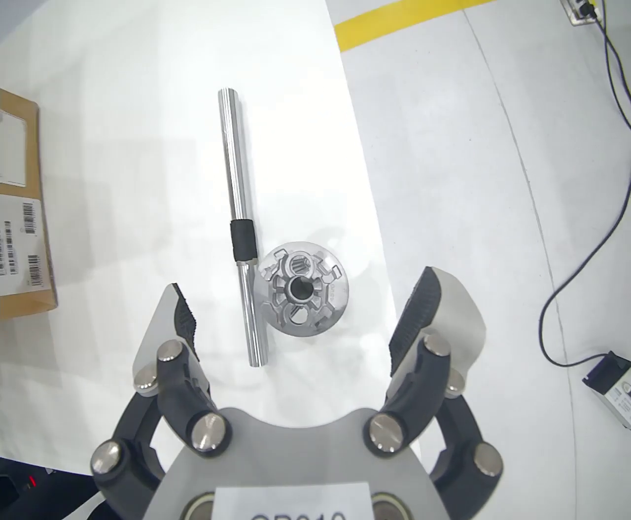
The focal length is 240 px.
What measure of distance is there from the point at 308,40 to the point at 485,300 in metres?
0.788

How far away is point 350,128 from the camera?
7.23 inches

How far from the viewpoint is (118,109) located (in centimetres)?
22.3

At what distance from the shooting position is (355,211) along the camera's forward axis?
18.6 centimetres

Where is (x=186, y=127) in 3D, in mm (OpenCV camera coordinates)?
(-109, -116, 210)

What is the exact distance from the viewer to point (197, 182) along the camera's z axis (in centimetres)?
21.1

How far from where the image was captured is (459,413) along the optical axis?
0.069m

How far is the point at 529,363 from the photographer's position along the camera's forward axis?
2.125 ft

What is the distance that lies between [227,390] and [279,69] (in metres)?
0.286

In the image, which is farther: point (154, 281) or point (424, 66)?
point (424, 66)

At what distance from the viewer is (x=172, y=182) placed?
21.6cm

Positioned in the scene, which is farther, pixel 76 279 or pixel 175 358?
pixel 76 279

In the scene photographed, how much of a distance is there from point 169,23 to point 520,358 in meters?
1.023

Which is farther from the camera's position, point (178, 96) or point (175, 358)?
point (178, 96)

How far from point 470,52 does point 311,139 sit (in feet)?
2.923

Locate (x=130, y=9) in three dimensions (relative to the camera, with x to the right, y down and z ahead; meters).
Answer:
(-0.179, -0.253, 0.214)

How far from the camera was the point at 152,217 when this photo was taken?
223 mm

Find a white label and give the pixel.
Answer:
(293,503)
